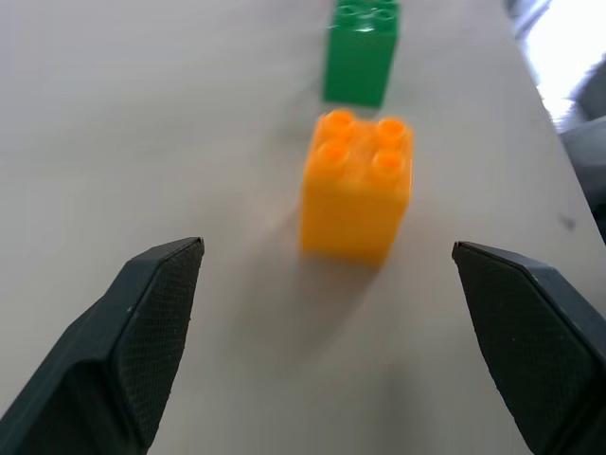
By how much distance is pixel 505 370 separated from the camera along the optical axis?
3.08 inches

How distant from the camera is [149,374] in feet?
0.220

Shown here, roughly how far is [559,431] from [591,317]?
0.020 m

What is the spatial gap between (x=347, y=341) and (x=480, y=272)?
5.2 centimetres

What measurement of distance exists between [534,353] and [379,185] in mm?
60

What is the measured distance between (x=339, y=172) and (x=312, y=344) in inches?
2.20

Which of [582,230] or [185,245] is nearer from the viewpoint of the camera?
[185,245]

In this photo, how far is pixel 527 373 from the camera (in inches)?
2.82

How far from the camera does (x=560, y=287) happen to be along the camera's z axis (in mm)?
69

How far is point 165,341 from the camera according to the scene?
7.4 cm

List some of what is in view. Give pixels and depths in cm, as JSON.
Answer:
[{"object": "orange-yellow cube", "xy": [356, 186], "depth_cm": 11.4}]

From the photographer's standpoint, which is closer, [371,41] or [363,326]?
[363,326]

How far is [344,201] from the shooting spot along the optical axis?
0.117 metres

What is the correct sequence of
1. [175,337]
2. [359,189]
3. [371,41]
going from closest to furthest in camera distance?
[175,337] < [359,189] < [371,41]

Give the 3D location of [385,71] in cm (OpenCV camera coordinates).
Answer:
(4.1, -7.8, 18.4)

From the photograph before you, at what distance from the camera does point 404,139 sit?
125 mm

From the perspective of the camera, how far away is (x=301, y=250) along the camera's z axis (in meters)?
0.142

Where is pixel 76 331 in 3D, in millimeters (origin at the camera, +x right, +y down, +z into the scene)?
(-37, 17, 61)
